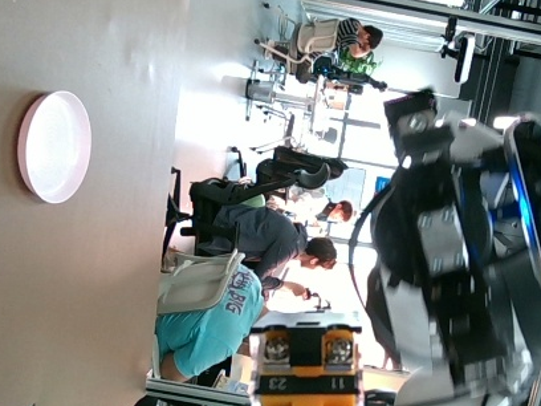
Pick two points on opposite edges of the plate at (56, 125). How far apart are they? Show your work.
Physical size ~ 18.5 cm
Opposite edges: (54, 92), (54, 202)
Size in pixels = 202 - 92 = 110 px
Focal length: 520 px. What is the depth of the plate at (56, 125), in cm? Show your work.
Distance from the camera = focal length * physical size / size in pixels = 520 * 18.5 / 110 = 87.5 cm
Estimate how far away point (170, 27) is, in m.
1.30
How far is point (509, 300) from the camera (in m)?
0.26
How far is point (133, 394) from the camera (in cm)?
146.0
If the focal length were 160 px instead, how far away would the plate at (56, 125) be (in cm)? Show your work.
Distance from the camera = focal length * physical size / size in pixels = 160 * 18.5 / 110 = 26.9 cm
